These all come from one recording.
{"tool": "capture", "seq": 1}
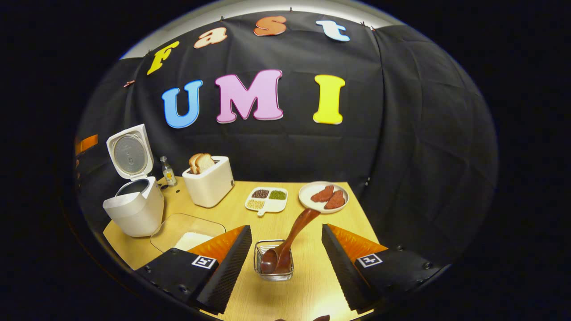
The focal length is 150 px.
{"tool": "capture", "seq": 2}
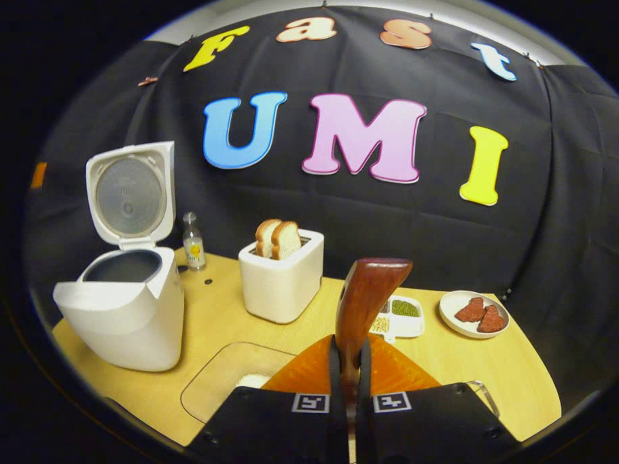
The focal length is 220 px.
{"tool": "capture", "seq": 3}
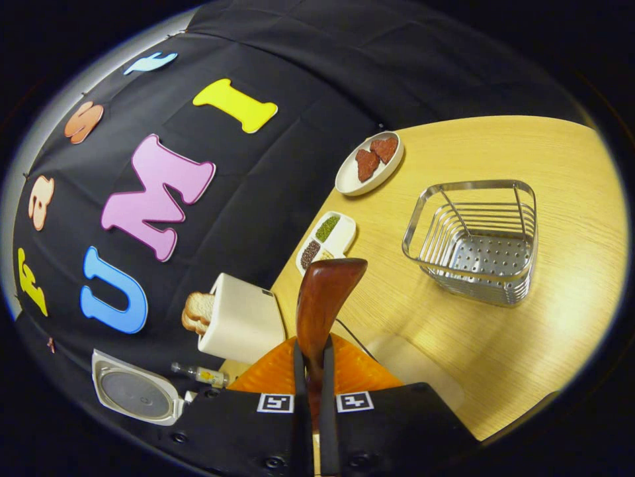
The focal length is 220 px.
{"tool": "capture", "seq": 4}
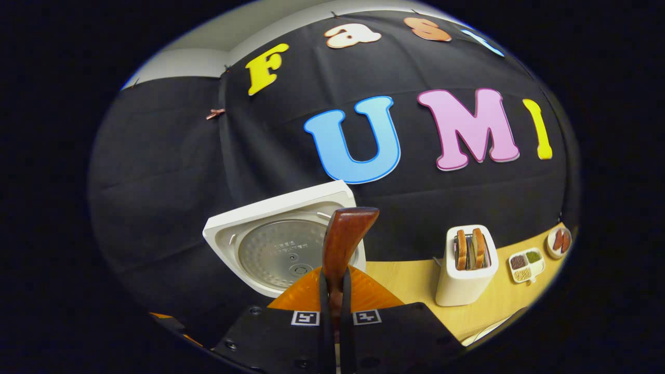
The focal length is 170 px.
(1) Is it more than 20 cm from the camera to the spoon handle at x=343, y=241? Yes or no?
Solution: no
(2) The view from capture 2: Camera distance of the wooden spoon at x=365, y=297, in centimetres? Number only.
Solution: 10
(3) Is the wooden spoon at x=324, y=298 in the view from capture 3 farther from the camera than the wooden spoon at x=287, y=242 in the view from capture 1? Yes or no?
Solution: no
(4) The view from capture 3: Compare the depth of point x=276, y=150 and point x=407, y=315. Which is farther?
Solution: point x=276, y=150
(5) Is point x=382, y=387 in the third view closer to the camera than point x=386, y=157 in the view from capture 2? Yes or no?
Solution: yes
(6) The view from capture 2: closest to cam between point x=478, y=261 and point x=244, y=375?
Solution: point x=244, y=375
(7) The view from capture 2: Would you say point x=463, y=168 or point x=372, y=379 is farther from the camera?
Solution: point x=463, y=168
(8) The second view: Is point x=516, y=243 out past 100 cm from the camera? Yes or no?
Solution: no
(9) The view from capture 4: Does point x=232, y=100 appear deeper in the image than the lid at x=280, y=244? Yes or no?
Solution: yes
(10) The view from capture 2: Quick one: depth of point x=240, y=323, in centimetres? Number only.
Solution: 41
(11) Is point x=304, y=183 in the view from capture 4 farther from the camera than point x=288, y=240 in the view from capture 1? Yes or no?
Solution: yes
